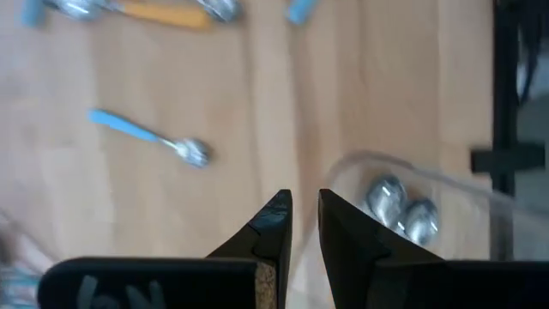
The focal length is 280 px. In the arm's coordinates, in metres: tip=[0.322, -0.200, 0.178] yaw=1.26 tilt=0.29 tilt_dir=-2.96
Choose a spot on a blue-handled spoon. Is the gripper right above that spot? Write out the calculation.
Blue-handled spoon: at (191, 149)
Going straight down, the gripper lands at: (312, 158)
Error right in the image ~ -0.130 m
Error up in the image ~ 0.010 m
Image right, in the arm's axes = (cos(yaw), sin(yaw)) = (cos(1.26), sin(1.26)) = (0.306, 0.952)
Image up, in the arm's axes = (-sin(yaw), cos(yaw)) = (-0.952, 0.306)
Move = error right * image right + error up * image up = -0.130 * (0.306, 0.952) + 0.010 * (-0.952, 0.306) = (-0.049, -0.121) m
Target = tip + move = (0.322, -0.200) + (-0.049, -0.121) = (0.273, -0.321) m
Distance to move = sqrt((-0.049)**2 + (-0.121)**2) = 0.131 m
Lined up (within 0.02 m)? 0.131 >= 0.02, so no
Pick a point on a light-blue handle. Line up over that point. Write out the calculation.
Light-blue handle: at (101, 117)
Going straight down, the gripper lands at: (312, 158)
Error right in the image ~ -0.243 m
Error up in the image ~ 0.047 m
Image right, in the arm's axes = (cos(yaw), sin(yaw)) = (cos(1.26), sin(1.26)) = (0.306, 0.952)
Image up, in the arm's axes = (-sin(yaw), cos(yaw)) = (-0.952, 0.306)
Move = error right * image right + error up * image up = -0.243 * (0.306, 0.952) + 0.047 * (-0.952, 0.306) = (-0.119, -0.217) m
Target = tip + move = (0.322, -0.200) + (-0.119, -0.217) = (0.203, -0.417) m
Distance to move = sqrt((-0.119)**2 + (-0.217)**2) = 0.247 m
Lined up before the move (within 0.02 m)? 0.247 >= 0.02, so no
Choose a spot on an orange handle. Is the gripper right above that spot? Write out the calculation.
Orange handle: at (191, 17)
Going straight down, the gripper lands at: (312, 158)
Error right in the image ~ -0.126 m
Error up in the image ~ 0.149 m
Image right, in the arm's axes = (cos(yaw), sin(yaw)) = (cos(1.26), sin(1.26)) = (0.306, 0.952)
Image up, in the arm's axes = (-sin(yaw), cos(yaw)) = (-0.952, 0.306)
Move = error right * image right + error up * image up = -0.126 * (0.306, 0.952) + 0.149 * (-0.952, 0.306) = (-0.180, -0.074) m
Target = tip + move = (0.322, -0.200) + (-0.180, -0.074) = (0.142, -0.274) m
Distance to move = sqrt((-0.180)**2 + (-0.074)**2) = 0.195 m
Lined up (within 0.02 m)? 0.195 >= 0.02, so no
